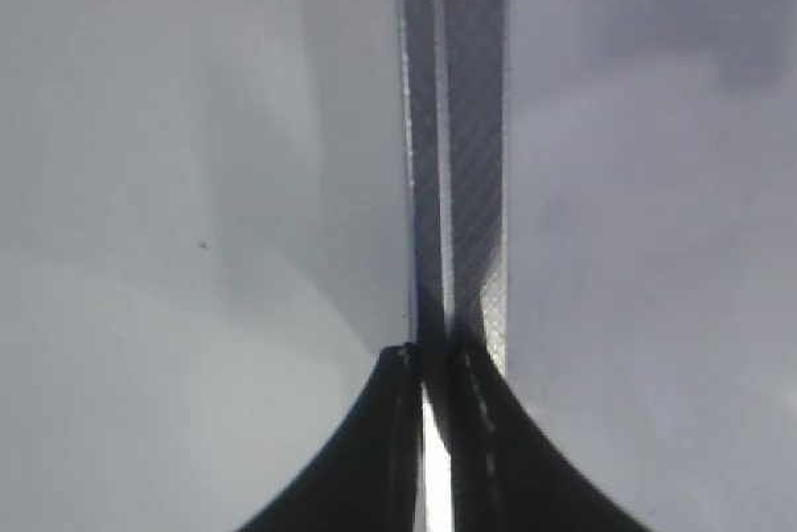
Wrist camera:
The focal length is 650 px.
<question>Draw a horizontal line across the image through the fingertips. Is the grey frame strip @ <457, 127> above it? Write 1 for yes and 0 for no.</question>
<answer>1</answer>
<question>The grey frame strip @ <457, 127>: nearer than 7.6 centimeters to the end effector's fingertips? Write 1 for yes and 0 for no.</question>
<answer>1</answer>
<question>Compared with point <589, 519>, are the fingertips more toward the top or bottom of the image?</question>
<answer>top</answer>
